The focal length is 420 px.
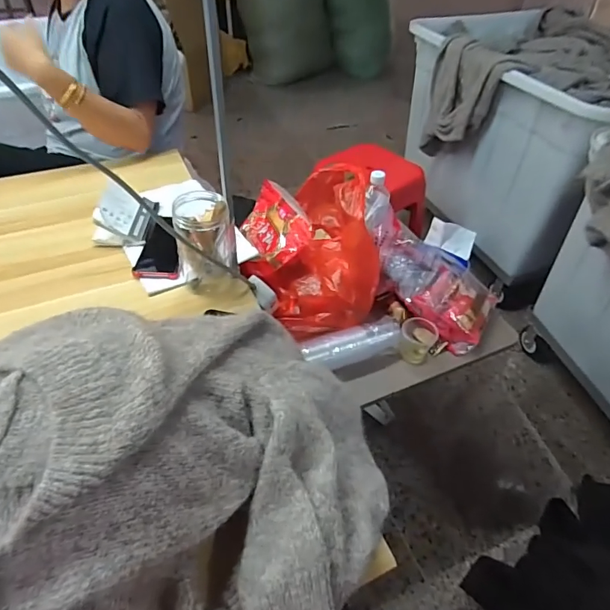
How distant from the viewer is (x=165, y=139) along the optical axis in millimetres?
1065

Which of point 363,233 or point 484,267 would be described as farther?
point 484,267

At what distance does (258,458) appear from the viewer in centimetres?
43.1

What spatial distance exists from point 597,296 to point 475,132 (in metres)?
0.665

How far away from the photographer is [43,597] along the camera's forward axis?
31.2 cm

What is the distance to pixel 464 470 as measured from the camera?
1.228 metres

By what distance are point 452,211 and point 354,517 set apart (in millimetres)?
1462

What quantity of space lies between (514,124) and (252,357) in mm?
1198

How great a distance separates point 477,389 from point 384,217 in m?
0.737

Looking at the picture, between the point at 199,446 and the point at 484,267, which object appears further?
the point at 484,267

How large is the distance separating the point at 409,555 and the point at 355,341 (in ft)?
2.127

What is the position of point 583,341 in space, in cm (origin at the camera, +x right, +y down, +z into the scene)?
(78.3, 10.4, 118.3)

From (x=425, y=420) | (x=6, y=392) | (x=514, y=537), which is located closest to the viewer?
(x=6, y=392)

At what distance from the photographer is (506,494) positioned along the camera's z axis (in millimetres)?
1154

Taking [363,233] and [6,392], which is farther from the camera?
[363,233]

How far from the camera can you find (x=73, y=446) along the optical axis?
1.107ft

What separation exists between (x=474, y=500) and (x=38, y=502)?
1.149m

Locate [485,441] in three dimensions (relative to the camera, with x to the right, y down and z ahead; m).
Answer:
(0.540, 0.409, 1.264)

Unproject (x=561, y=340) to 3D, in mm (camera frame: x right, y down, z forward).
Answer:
(776, 108, 1274)

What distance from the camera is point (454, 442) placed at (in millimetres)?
1291

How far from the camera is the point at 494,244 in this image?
1.522 m

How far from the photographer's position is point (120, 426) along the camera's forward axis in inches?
13.96

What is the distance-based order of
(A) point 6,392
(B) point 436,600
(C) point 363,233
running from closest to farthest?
(A) point 6,392
(C) point 363,233
(B) point 436,600
